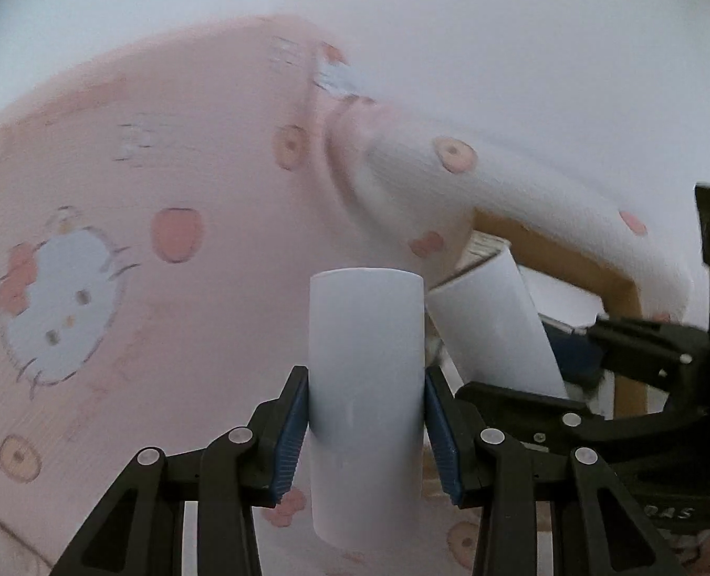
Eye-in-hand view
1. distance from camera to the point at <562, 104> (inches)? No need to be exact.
12
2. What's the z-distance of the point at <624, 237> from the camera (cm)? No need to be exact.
29
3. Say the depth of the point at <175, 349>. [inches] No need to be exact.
13
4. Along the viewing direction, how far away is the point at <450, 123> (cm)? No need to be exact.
38
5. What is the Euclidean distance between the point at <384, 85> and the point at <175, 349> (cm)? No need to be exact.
44
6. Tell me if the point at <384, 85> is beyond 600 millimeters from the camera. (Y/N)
N
